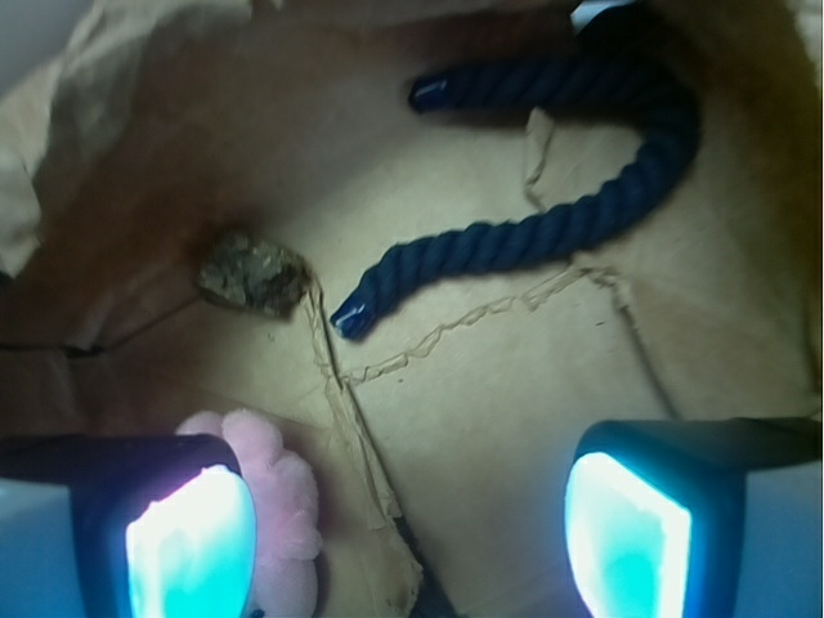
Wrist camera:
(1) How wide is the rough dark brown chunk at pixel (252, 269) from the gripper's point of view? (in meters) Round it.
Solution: 0.03 meters.
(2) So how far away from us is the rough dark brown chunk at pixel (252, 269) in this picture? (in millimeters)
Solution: 150 millimeters.
